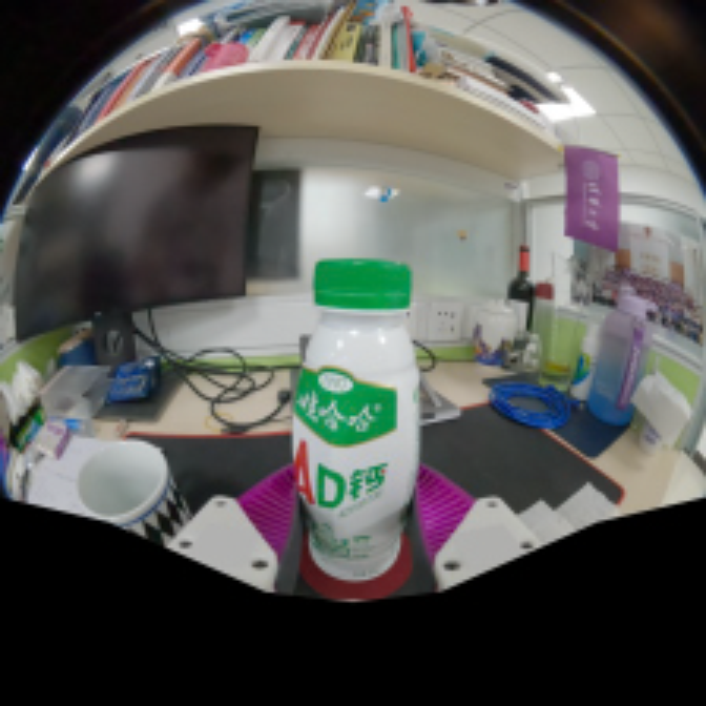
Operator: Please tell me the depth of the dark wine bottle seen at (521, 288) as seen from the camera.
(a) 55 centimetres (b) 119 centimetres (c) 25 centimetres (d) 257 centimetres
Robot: (a) 55 centimetres
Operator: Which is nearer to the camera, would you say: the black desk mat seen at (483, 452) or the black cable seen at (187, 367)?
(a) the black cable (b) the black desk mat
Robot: (b) the black desk mat
